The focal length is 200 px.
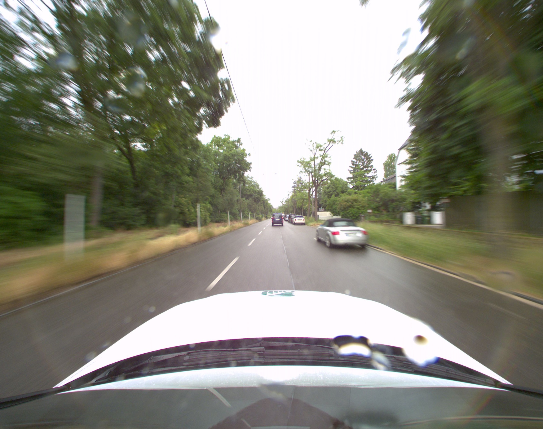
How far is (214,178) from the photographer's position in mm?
42495

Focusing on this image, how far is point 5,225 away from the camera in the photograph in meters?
9.29

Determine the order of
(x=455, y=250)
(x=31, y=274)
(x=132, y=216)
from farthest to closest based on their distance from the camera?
1. (x=132, y=216)
2. (x=455, y=250)
3. (x=31, y=274)

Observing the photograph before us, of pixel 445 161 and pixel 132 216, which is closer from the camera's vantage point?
pixel 445 161

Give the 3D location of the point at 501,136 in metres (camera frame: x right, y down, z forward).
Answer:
(5.55, -1.86, 4.98)

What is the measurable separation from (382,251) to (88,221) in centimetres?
1726

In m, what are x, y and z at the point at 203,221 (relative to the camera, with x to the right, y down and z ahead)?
(-10.28, 1.18, 28.93)

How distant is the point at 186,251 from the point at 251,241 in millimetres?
3463

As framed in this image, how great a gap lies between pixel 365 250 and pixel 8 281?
9.75 m

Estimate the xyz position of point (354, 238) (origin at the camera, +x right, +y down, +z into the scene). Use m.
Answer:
(3.41, 1.07, 8.71)

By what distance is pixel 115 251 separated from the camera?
729 cm

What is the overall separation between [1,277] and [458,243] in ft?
37.1

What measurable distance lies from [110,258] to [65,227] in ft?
31.7

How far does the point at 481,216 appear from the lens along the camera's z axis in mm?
8860

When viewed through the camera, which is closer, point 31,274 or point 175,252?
point 31,274

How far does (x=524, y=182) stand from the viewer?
6670 mm

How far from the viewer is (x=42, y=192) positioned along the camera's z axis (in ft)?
45.1

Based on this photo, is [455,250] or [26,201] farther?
[26,201]

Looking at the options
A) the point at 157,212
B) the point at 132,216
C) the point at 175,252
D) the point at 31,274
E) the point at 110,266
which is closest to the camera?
the point at 31,274

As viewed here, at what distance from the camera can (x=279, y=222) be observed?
2742cm

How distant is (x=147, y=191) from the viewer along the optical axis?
2091cm

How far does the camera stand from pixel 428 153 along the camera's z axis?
984cm

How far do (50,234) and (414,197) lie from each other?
21.7 meters
